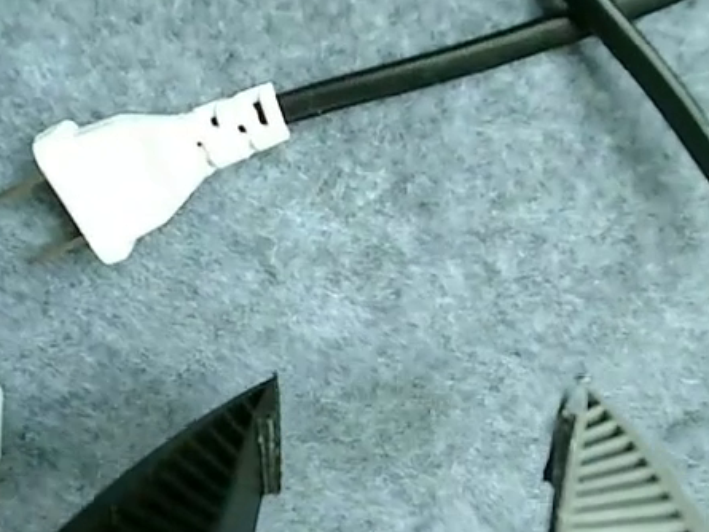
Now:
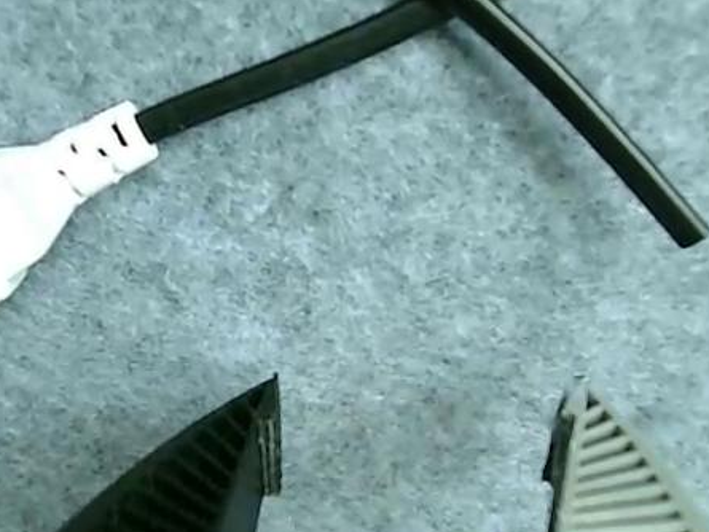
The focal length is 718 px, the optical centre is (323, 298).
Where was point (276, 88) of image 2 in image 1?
[410, 85]
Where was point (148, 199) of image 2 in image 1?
[267, 176]
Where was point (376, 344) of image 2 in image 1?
[456, 332]
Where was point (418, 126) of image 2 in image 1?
[534, 133]
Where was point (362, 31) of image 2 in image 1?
[501, 40]
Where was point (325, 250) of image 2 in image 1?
[425, 240]
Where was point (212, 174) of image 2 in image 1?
[333, 159]
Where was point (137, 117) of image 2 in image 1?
[279, 98]
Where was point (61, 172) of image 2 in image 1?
[199, 144]
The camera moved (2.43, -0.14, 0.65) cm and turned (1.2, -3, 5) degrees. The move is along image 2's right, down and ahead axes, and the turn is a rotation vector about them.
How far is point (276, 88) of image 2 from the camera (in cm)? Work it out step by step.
In image 1: (410, 85)
Lens distortion: small
Without the rotation = (410, 85) rotated by (-1.2, 3, -5) degrees = (429, 91)
Disparity in x = 429 − 276 = 153 px
Pixels from centre = 429 − 323 = 106 px
Depth = (focal length × move right − pixels from centre × move ahead) ÷ disparity = (718 × 2.43 − 106 × 0.65) ÷ 153 = (1744.74 − 68.9) ÷ 153 = 1675.84 ÷ 153 = 11.0 cm
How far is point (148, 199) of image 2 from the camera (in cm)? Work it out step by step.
In image 1: (267, 176)
Lens distortion: small
Without the rotation = (267, 176) rotated by (-1.2, 3, -5) degrees = (295, 195)
Disparity in x = 295 − 148 = 147 px
Pixels from centre = 295 − 323 = -28 px
Depth = (focal length × move right − pixels from centre × move ahead) ÷ disparity = (718 × 2.43 − (-28) × 0.65) ÷ 147 = (1744.74 − (-18.2)) ÷ 147 = 1762.94 ÷ 147 = 12.0 cm
